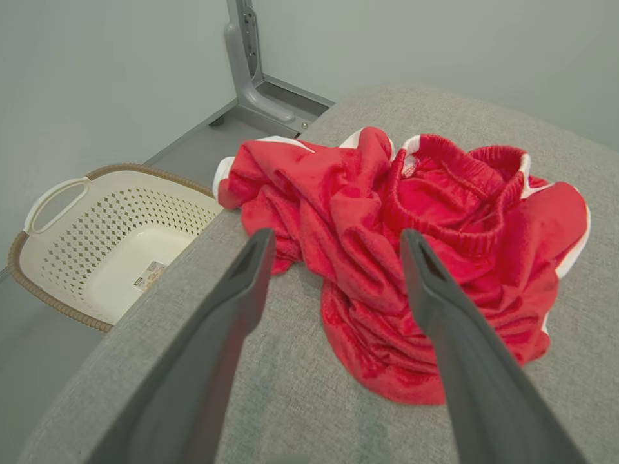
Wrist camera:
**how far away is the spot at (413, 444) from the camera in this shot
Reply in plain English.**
The spot at (413, 444) appears at a camera distance of 15.1cm.

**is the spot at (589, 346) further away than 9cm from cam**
yes

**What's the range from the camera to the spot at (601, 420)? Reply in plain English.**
The camera sees the spot at (601, 420) at a depth of 15.0cm.

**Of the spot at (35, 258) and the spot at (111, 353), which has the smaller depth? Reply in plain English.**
In the depth comparison of the spot at (35, 258) and the spot at (111, 353), the closer one is the spot at (111, 353).

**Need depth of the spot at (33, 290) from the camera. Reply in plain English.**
The spot at (33, 290) is at a depth of 41.4cm.

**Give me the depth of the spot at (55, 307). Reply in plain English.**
In this image, the depth of the spot at (55, 307) is roughly 40.3cm.

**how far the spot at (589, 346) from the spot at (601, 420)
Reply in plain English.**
The Euclidean distance from the spot at (589, 346) to the spot at (601, 420) measures 3.9cm.

